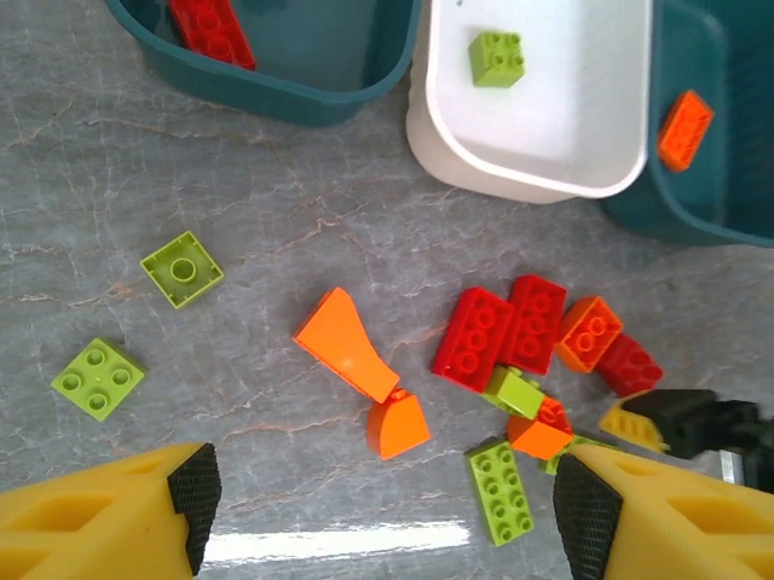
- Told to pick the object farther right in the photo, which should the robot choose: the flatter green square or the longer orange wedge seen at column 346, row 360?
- The longer orange wedge.
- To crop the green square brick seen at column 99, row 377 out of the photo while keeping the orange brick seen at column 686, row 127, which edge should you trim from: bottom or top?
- Bottom.
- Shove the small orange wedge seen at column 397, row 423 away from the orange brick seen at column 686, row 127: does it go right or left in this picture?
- Left.
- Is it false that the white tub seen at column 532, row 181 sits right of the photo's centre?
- No.
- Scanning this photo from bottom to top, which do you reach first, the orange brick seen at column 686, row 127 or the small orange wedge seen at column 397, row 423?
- The small orange wedge.
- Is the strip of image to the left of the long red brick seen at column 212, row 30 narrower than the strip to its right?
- Yes.
